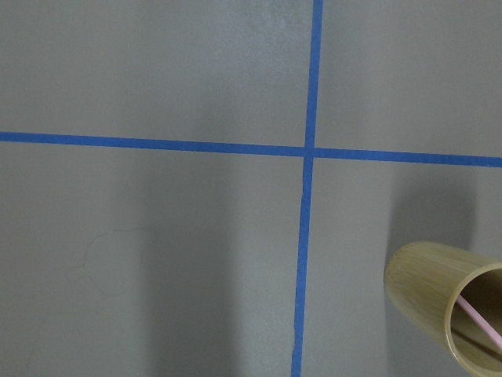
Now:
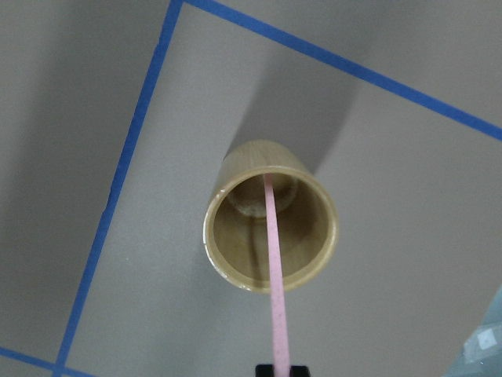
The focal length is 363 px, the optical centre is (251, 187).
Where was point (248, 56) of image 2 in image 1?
[376, 180]
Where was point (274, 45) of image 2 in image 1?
[394, 165]
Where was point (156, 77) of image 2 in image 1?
[307, 221]
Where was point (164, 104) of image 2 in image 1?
[320, 241]
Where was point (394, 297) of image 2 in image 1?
out of view
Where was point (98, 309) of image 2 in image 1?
out of view
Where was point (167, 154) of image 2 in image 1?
[334, 282]
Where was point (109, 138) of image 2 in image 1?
[282, 284]
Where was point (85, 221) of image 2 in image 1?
[279, 367]
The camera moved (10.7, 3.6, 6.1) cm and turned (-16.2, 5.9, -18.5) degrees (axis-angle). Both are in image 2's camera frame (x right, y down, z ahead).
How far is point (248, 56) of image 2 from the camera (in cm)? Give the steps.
Match in image 1: (376, 180)
Lens distortion: small
With the camera's turn undone = (376, 180) rotated by (16.2, -5.9, 18.5) degrees = (351, 113)
Disparity in x = 351 - 248 = 103 px
Pixels from centre = 351 - 251 = 100 px
Depth = (focal length * move right - pixels from centre * move ahead) / disparity = (363 * 10.7 - 100 * 6.1) / 103 = (3884.1 - 610) / 103 = 3274.1 / 103 = 31.8 cm
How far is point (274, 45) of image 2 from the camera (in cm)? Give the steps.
Match in image 1: (394, 165)
Lens distortion: small
With the camera's turn undone = (394, 165) rotated by (16.2, -5.9, 18.5) degrees = (374, 104)
Disparity in x = 374 - 274 = 100 px
Pixels from centre = 374 - 251 = 123 px
Depth = (focal length * move right - pixels from centre * move ahead) / disparity = (363 * 10.7 - 123 * 6.1) / 100 = (3884.1 - 750.3) / 100 = 3133.8 / 100 = 31.3 cm
